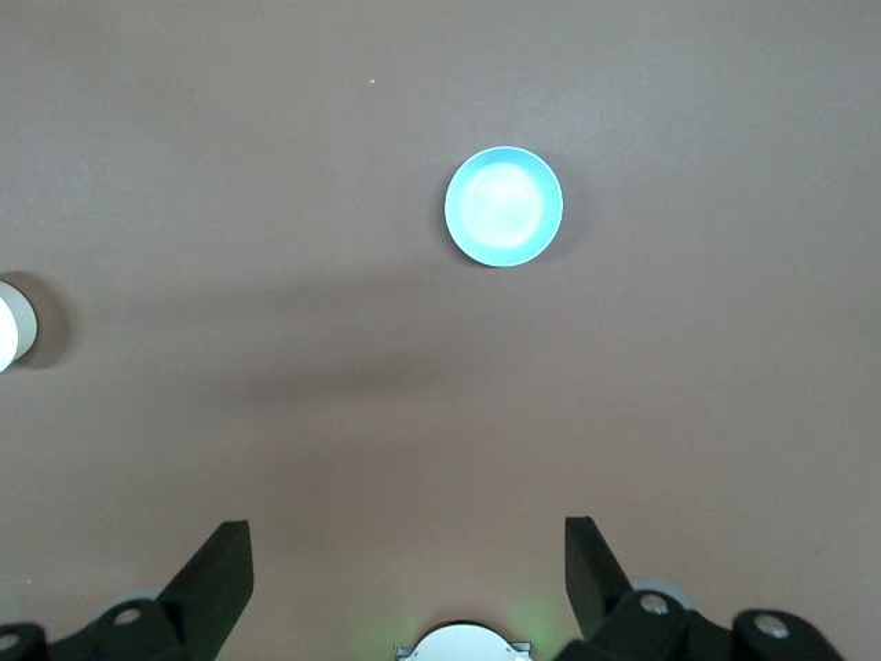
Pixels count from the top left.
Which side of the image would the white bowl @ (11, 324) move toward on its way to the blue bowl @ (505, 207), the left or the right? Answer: right
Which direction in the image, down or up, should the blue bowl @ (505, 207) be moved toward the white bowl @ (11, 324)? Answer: down
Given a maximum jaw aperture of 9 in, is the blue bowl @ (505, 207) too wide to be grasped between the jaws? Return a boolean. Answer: false
